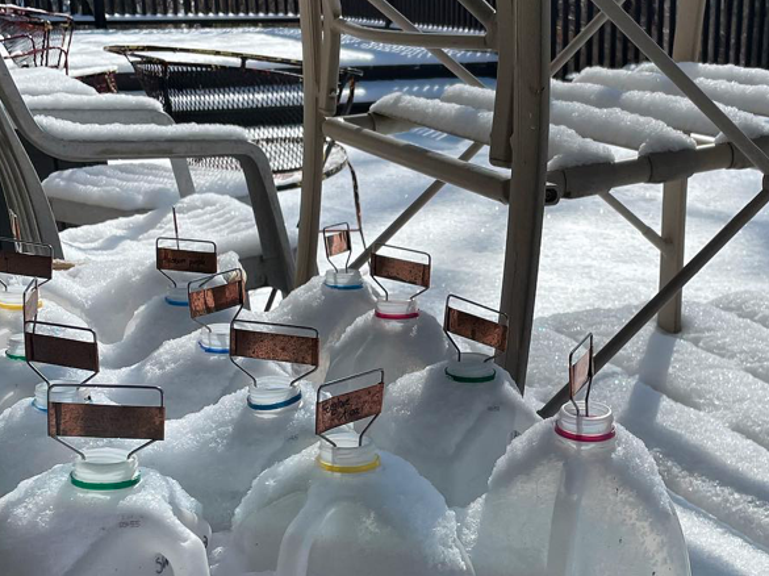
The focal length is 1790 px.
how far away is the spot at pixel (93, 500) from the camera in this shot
about 102.3 centimeters

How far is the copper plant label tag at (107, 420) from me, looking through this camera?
about 105.8 centimeters

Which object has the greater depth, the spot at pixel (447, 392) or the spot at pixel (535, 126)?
the spot at pixel (535, 126)

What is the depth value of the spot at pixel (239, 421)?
about 114.9 centimeters

